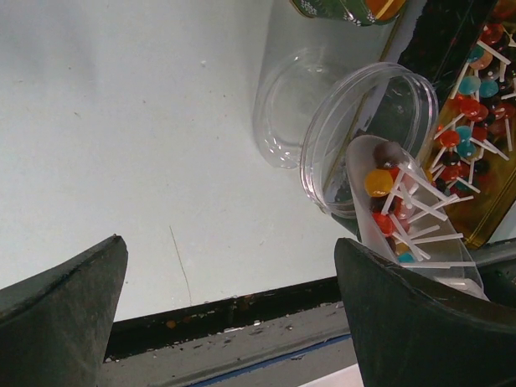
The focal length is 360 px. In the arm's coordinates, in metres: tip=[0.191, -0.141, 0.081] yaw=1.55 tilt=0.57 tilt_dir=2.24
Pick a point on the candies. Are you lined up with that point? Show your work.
Candies: pixel (483, 92)
Going straight down, the gripper lands at: (169, 172)
Gap right in the image ≈ 0.259 m
Gap up in the image ≈ 0.022 m
Image right, in the arm's axes = (cos(yaw), sin(yaw)) = (cos(1.55), sin(1.55)) = (0.021, 1.000)
Image up, in the arm's axes = (-sin(yaw), cos(yaw)) = (-1.000, 0.021)
Move = gap right × image right + gap up × image up = 0.259 × (0.021, 1.000) + 0.022 × (-1.000, 0.021) = (-0.017, 0.259) m
Target = tip + move = (0.191, -0.141) + (-0.017, 0.259) = (0.174, 0.118) m
Distance to move = √((-0.017)² + 0.259²) = 0.260 m
Lined up (within 0.02 m)? 0.260 ≥ 0.02, so no
